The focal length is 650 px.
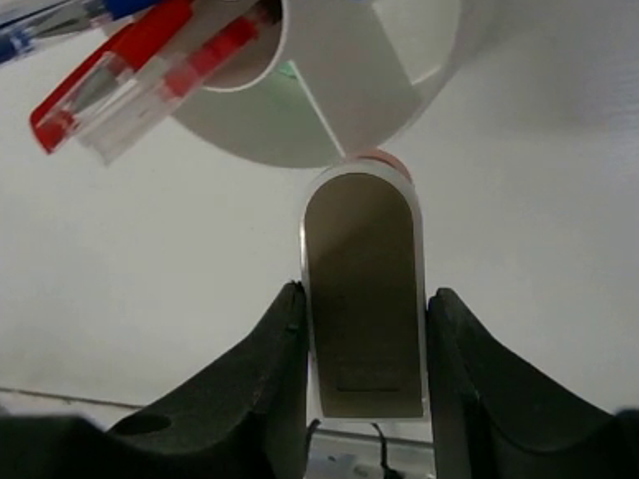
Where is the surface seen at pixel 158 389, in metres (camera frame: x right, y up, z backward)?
(-0.142, -0.133, -0.605)

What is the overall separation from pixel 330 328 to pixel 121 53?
0.12 meters

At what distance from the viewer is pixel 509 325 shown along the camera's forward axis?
37.1 centimetres

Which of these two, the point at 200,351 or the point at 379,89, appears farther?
the point at 200,351

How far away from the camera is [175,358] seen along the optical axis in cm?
56.1

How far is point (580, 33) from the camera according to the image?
0.26m

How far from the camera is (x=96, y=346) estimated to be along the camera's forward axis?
611mm

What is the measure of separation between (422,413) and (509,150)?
197mm

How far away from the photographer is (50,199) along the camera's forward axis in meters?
0.51

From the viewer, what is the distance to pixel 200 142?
40.1cm

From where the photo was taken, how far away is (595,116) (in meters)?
0.28

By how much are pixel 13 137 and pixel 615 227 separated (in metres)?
0.41

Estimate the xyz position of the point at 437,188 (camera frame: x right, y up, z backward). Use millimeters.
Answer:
(63, 27, -340)

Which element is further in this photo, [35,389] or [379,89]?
[35,389]

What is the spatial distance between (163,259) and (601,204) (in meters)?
0.31

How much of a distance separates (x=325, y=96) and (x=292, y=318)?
12.2 centimetres

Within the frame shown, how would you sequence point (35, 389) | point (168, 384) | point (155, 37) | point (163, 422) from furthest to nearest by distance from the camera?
1. point (35, 389)
2. point (168, 384)
3. point (155, 37)
4. point (163, 422)

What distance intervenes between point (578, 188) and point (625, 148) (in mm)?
30

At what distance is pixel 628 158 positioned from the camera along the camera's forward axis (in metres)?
0.28

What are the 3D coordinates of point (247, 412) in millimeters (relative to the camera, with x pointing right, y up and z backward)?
(-8, -20, -79)

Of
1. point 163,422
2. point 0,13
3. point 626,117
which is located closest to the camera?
point 163,422

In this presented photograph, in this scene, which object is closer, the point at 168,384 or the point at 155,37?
the point at 155,37

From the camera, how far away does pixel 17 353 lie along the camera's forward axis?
2.291 feet
